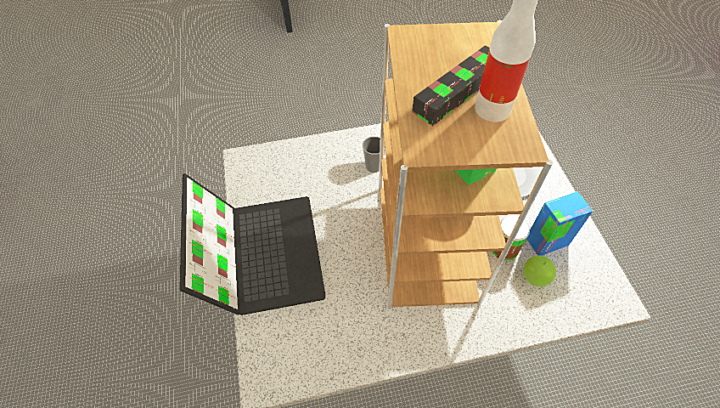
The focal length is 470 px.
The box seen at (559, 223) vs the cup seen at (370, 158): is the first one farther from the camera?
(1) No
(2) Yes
1
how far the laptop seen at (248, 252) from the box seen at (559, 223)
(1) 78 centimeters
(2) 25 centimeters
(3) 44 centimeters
1
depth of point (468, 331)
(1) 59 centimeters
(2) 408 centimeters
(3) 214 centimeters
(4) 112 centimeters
4
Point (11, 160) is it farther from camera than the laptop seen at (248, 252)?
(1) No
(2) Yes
2
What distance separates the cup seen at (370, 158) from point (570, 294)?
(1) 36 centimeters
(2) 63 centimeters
2
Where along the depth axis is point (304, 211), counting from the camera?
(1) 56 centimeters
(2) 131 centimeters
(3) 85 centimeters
2
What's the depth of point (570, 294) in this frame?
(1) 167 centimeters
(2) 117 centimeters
2
